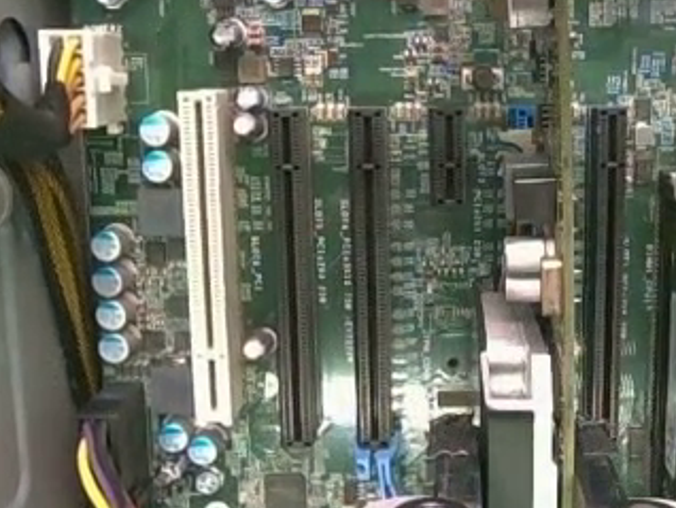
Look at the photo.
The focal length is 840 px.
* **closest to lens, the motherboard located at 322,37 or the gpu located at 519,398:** The gpu
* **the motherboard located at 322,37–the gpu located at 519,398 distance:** 118mm
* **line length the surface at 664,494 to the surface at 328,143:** 134mm
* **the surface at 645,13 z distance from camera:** 204mm
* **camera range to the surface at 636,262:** 217mm
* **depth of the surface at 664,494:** 227mm
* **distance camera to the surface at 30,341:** 222mm
